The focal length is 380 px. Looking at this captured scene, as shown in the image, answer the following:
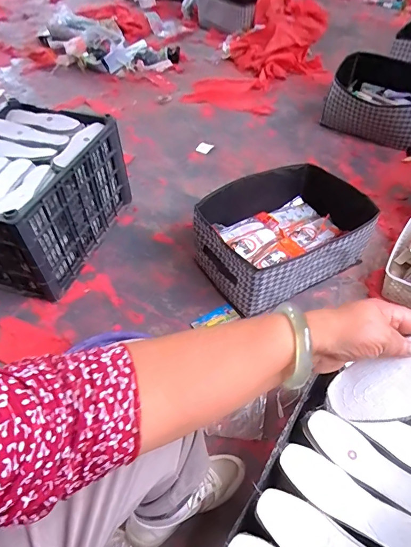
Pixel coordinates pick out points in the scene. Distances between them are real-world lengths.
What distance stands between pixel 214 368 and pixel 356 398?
162mm

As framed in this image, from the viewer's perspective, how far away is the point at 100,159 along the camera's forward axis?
1147 millimetres

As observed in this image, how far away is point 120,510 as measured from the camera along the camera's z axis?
14.77 inches

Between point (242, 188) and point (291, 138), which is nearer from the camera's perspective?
point (242, 188)

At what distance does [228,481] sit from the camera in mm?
678

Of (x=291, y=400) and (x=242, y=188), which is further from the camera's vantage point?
(x=242, y=188)

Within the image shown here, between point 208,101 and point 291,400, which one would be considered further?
point 208,101

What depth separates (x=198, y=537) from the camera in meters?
0.67

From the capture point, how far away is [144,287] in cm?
111.9

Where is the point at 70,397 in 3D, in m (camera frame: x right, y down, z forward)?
(-0.095, 0.088, 0.263)

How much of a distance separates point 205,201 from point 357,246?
0.43m

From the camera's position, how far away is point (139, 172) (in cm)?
148.8

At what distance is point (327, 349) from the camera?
0.31 metres

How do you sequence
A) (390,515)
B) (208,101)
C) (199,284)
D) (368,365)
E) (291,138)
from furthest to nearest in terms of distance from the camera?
(208,101) > (291,138) > (199,284) > (390,515) > (368,365)

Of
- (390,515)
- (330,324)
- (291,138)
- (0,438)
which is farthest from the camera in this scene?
(291,138)

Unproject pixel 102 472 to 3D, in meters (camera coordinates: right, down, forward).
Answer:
(-0.080, 0.155, 0.281)

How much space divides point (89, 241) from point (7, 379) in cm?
98.8

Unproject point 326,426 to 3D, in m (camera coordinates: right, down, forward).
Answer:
(0.204, 0.259, 0.602)

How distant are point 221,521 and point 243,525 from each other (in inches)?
8.28

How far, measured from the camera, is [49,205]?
99.5cm

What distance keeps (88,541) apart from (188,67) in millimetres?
2211

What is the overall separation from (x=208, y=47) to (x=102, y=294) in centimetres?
185.6

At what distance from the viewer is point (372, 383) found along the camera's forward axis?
35.3 cm
